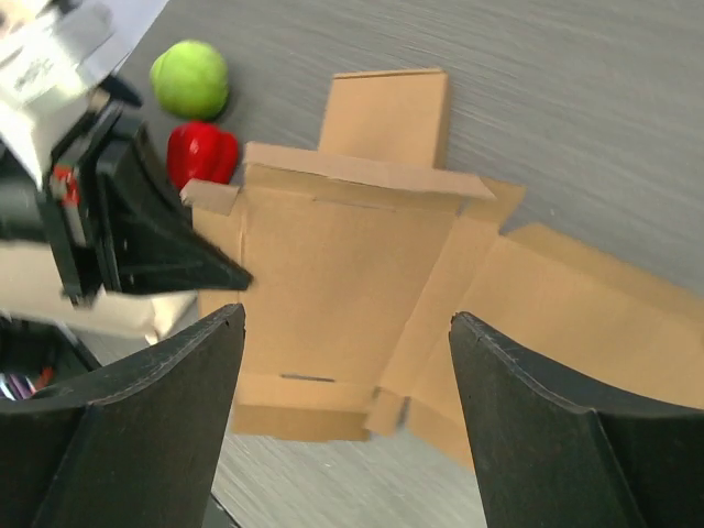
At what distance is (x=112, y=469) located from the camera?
0.225 ft

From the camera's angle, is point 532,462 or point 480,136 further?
point 480,136

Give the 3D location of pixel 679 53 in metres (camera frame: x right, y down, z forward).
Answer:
(0.316, -0.204, 0.415)

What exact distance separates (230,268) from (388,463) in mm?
250

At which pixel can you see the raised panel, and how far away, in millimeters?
[342,265], 294 millimeters

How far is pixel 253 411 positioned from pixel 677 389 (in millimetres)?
323

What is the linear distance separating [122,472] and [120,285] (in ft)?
0.704

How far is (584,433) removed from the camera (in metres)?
0.063

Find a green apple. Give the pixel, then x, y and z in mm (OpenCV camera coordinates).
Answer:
(189, 77), at (-198, -225, 517)

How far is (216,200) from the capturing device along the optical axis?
0.765ft

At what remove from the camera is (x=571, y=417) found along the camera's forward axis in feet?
0.217

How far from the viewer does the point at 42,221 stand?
0.210m

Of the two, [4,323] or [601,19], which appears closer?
[601,19]

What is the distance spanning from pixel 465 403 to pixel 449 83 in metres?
0.420

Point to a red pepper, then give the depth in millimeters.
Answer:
[200,152], 502 millimeters

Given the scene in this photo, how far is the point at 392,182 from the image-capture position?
0.228 m

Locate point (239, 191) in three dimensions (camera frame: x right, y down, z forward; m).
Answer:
(-0.065, -0.041, 0.246)

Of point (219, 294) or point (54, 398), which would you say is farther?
point (219, 294)

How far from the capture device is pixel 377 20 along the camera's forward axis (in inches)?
21.32

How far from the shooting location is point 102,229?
0.228 meters
